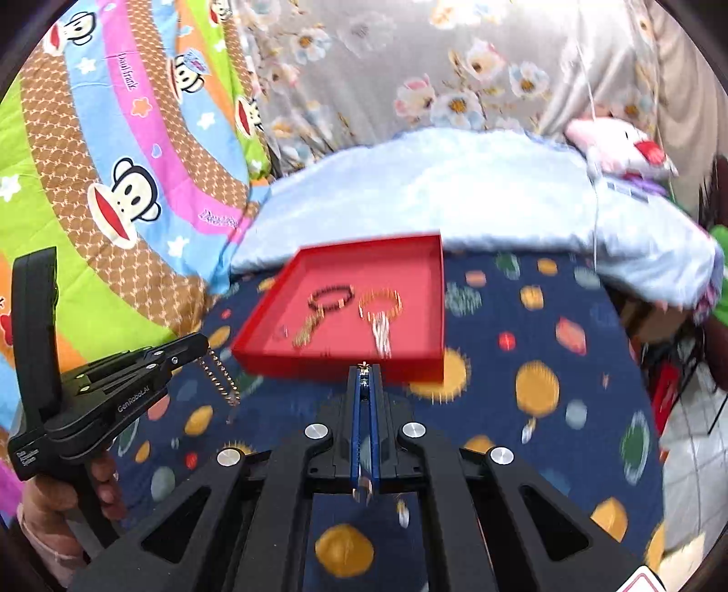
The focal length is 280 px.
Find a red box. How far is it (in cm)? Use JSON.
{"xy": [403, 264], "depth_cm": 44.5}
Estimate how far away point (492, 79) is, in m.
0.716
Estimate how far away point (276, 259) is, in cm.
51.0
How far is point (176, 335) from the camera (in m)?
0.430
